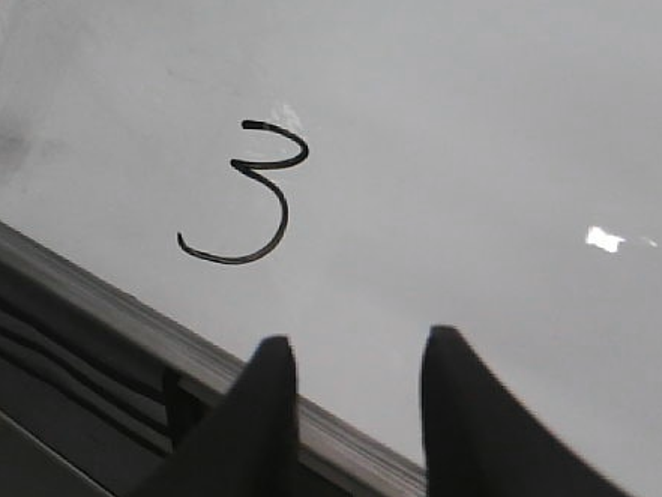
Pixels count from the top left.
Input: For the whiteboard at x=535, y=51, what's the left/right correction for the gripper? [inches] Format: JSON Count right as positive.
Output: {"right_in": 2.8}
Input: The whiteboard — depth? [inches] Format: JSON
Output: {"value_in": 11.5}
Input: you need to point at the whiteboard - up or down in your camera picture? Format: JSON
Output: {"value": "up"}
